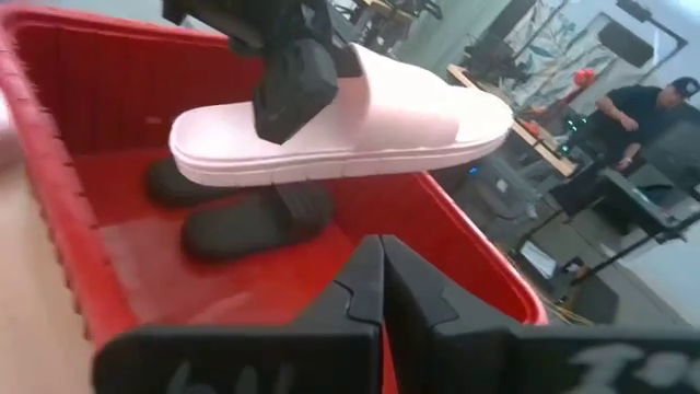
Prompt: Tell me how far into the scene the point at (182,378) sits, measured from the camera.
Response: 0.04 m.

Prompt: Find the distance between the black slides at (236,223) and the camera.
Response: 0.52 m.

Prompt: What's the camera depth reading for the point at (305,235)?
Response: 0.60 m.

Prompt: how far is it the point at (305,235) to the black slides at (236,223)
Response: 0.12 m.

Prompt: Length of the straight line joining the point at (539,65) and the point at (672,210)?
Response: 1.63 m.

